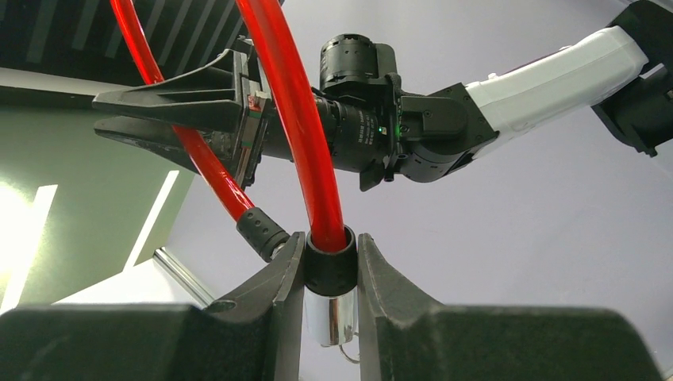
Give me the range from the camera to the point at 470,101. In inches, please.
Estimated at 11.3 inches.
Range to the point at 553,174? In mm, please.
Estimated at 605 millimetres.
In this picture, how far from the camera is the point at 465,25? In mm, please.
590 millimetres.
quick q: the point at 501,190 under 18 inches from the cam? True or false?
False.
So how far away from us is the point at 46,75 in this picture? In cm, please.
That's 152.2 centimetres.
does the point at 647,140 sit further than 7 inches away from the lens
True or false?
True.
